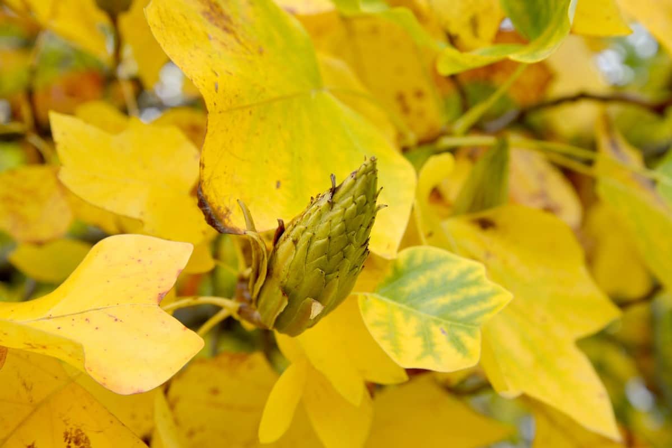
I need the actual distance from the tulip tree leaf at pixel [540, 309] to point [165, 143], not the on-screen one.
About 15.3 cm
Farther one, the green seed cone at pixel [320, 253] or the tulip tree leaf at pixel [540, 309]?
The tulip tree leaf
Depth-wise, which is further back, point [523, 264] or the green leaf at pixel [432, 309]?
Point [523, 264]
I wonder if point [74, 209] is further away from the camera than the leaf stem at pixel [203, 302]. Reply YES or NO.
YES
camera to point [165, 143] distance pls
About 35.1 cm
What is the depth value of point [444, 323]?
About 29.5 cm
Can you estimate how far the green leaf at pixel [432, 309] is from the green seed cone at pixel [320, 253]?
About 4.5 cm
